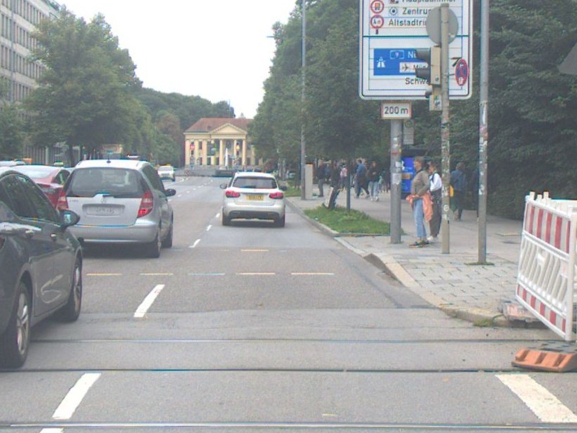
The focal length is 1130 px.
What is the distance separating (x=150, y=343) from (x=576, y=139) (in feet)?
64.9

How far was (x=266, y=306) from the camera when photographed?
1187cm

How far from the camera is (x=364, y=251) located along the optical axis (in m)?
20.8

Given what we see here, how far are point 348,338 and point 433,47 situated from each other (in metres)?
14.2

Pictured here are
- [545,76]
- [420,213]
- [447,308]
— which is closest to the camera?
[447,308]

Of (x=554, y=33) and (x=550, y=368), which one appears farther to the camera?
(x=554, y=33)

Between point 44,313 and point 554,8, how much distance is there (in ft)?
76.4

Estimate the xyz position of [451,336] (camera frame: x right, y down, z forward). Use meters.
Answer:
(1.44, 1.01, 10.07)

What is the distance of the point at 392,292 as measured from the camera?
43.8 feet

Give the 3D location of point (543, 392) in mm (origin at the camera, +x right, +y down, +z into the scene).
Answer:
(1673, 1095, 7491)

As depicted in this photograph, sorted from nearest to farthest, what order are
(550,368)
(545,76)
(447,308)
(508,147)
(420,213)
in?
(550,368) < (447,308) < (420,213) < (545,76) < (508,147)

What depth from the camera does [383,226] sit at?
2816cm

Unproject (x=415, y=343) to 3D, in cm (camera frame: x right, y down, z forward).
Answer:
(107, 102, 964)

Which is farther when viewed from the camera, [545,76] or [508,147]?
[508,147]

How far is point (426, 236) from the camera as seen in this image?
2290 cm

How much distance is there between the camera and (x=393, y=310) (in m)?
11.6

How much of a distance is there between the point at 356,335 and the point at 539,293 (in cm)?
169

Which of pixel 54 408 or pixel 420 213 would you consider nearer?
pixel 54 408

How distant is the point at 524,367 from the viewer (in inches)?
336

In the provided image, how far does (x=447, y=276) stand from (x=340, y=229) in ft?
40.1

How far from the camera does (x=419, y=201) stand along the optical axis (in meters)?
22.8

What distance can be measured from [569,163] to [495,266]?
13.5 meters

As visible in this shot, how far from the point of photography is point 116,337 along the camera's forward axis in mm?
9905
